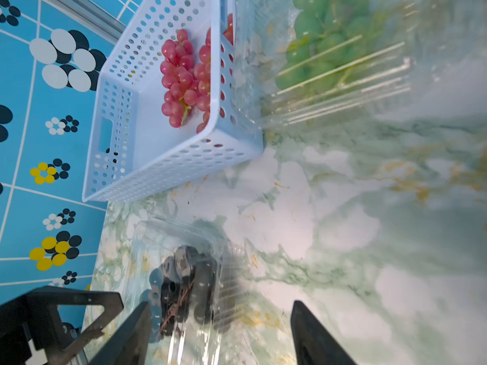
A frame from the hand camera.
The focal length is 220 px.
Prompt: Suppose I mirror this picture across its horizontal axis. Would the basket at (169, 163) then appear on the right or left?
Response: left

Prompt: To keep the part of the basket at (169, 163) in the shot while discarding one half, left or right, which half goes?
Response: right

